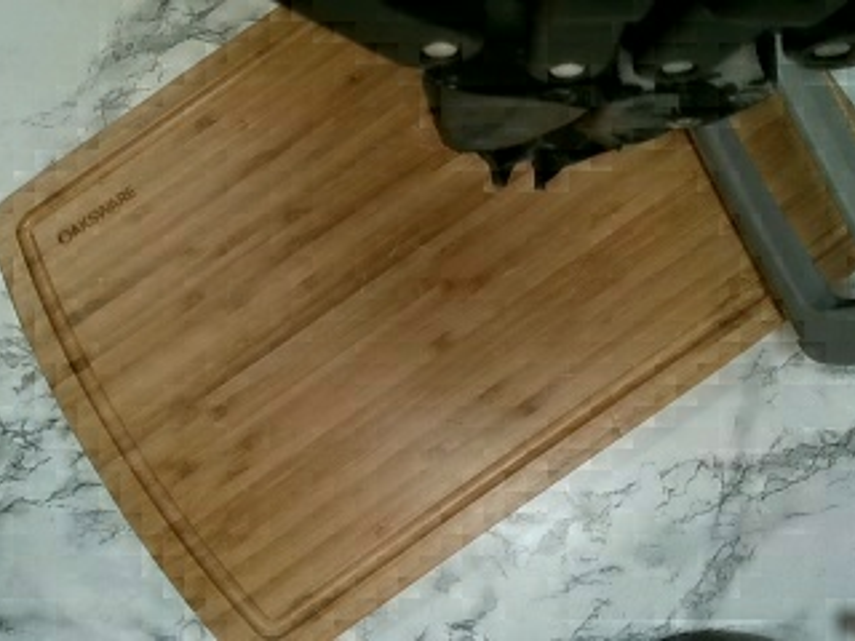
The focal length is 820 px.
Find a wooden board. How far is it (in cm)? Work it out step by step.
Location: (388, 348)
Edges: (214, 53), (525, 497)
Apparent span = √((525 - 214)² + (497 - 53)²) = 542 px
Real span ≈ 29.2 cm
Depth = focal length · real span / apparent span = 820 · 29.2 / 542 = 44.2 cm
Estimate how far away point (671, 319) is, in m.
0.41
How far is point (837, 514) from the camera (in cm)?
40.4
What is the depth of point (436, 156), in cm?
43.7
